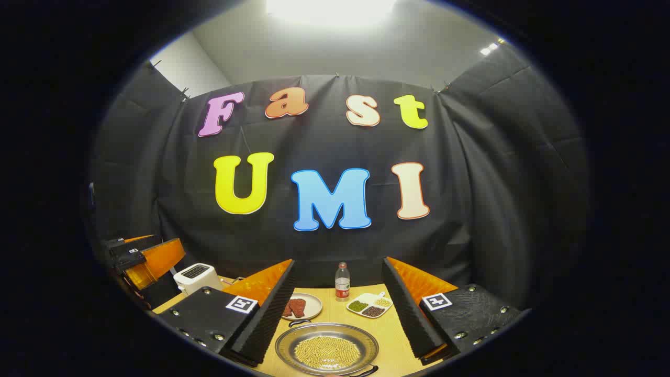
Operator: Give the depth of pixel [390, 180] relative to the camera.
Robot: 75.8cm
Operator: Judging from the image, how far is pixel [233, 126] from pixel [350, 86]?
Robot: 70.3cm
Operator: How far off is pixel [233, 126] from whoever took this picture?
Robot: 69.5cm
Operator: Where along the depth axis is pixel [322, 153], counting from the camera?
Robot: 74.5cm
